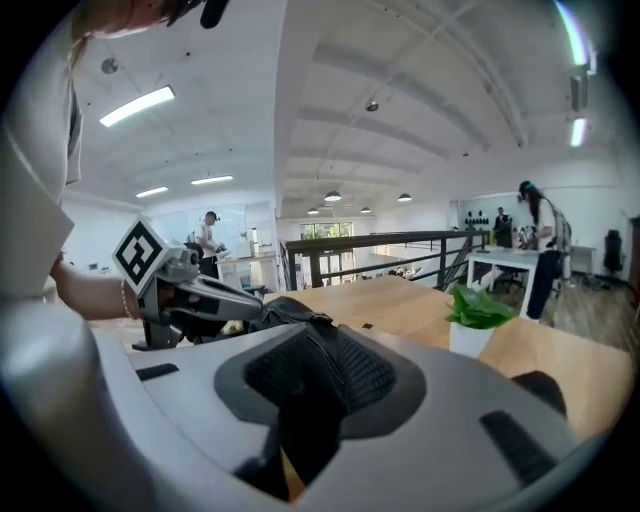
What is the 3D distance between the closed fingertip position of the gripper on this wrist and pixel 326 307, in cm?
50.8

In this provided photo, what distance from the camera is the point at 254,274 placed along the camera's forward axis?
394.6cm

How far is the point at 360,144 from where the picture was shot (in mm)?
3650

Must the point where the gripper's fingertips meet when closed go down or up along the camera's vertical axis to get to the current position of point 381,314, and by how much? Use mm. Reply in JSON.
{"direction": "down", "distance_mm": 168}

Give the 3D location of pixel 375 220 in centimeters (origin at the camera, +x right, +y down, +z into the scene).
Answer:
(231.1, -134.1, 619.8)

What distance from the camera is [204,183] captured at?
411.0cm

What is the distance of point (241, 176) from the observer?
4345mm

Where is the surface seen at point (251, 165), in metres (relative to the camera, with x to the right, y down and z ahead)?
(-2.196, -2.706, 4.109)

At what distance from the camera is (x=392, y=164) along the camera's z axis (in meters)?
4.52

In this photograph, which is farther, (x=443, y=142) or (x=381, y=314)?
(x=443, y=142)

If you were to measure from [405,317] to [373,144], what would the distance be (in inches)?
186.08

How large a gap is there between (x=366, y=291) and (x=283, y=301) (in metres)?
0.52

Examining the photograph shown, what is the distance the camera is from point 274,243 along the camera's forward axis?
16.555ft

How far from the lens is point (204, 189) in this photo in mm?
4200

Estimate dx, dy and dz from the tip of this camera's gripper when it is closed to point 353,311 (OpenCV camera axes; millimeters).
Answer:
(125, 169, 425)

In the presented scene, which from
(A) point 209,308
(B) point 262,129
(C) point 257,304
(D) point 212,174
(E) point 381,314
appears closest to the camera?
(A) point 209,308

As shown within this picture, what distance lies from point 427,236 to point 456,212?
5460 millimetres

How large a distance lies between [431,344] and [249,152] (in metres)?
4.94

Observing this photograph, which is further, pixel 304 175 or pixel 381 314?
pixel 304 175

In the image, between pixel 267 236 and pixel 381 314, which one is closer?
pixel 381 314

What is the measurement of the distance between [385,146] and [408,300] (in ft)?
15.64

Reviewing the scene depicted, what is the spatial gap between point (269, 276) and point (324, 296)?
3416 mm

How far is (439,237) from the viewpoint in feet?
4.25

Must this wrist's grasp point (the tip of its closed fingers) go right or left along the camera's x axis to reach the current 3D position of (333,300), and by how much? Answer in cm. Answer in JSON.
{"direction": "right", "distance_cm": 5.9}

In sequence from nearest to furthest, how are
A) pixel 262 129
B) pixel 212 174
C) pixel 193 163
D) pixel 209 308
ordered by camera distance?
pixel 209 308
pixel 262 129
pixel 193 163
pixel 212 174

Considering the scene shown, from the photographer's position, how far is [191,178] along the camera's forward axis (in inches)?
149.92

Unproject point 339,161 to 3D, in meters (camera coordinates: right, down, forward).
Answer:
(0.566, -2.858, 4.346)
